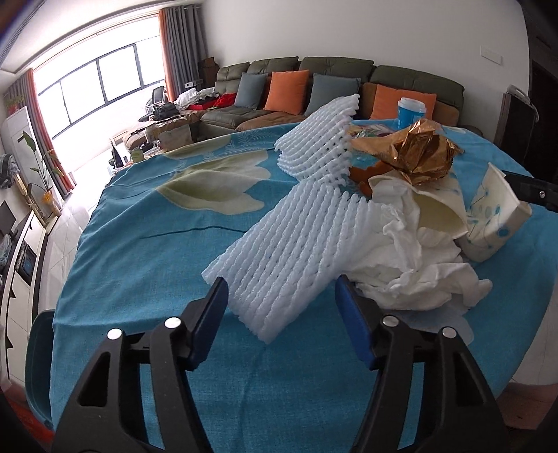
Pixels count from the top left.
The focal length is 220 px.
(1) Is the separation between pixel (181, 216) and the camera under 45 cm?
Solution: Yes.
(2) Is the separation between pixel (274, 381) and the camera under 20 cm?
Solution: Yes.
(3) Is the separation between the crinkled gold foil wrapper located at (419, 153) and the camera under 12 cm?
Solution: No.
(4) Is the separation between pixel (231, 92) and the camera under 100 cm?
Solution: No.
(5) Is the separation between pixel (313, 215) and the camera under 10 cm?
Solution: No.
(6) Is the separation between pixel (226, 92) and the camera under 100 cm?
Solution: No.
(7) Distance of pixel (181, 216) relative to the crinkled gold foil wrapper located at (419, 153) in centimeters?
Solution: 24.5
